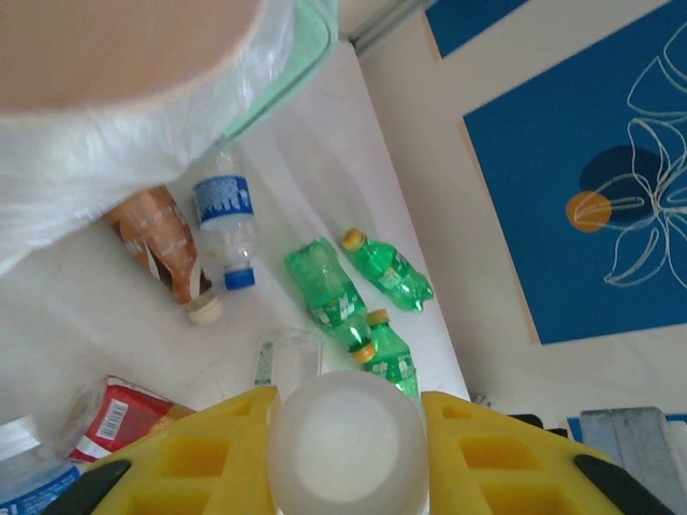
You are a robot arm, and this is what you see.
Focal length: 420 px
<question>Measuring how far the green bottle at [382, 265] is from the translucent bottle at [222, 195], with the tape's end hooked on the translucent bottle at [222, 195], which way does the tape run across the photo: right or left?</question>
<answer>right</answer>
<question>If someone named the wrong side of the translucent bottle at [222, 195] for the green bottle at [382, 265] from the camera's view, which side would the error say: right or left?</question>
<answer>left</answer>
